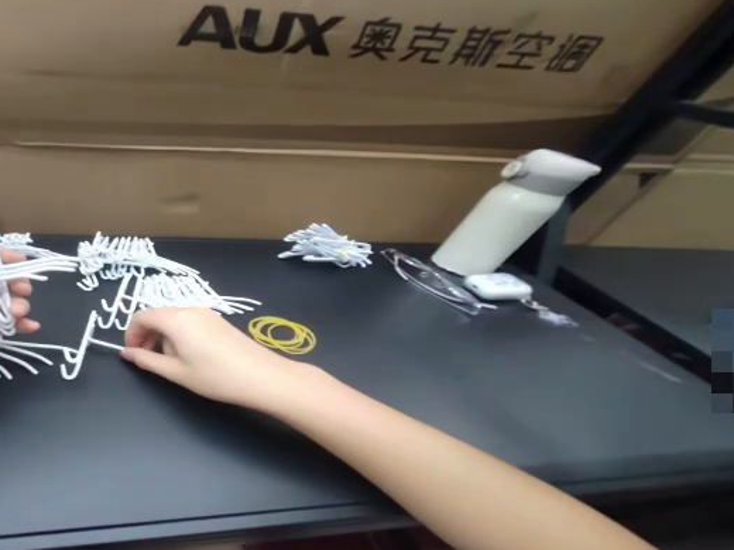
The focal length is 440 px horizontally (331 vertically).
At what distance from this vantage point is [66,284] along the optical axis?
34.7 centimetres

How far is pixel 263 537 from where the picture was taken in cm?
47.5

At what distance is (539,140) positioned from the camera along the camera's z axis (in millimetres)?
625

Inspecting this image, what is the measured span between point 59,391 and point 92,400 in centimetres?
2.5

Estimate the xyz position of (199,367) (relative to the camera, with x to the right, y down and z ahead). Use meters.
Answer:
(-0.091, 0.073, 0.251)

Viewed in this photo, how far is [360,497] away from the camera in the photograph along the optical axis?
29.3 centimetres

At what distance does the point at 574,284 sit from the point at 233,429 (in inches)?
22.04

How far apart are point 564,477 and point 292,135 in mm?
428

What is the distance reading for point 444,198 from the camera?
2.084 ft

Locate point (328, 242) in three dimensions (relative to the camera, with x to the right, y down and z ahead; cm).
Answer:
(-4.1, -4.8, 53.3)

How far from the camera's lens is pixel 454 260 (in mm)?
636

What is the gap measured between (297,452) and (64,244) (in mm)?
400

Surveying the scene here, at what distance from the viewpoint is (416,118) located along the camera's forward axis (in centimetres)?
52.8

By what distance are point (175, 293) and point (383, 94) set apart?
0.317 m

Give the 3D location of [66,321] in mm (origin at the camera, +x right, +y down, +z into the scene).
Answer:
(-234, 48, 310)

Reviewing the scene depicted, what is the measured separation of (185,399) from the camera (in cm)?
28.5

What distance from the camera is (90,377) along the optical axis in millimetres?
264
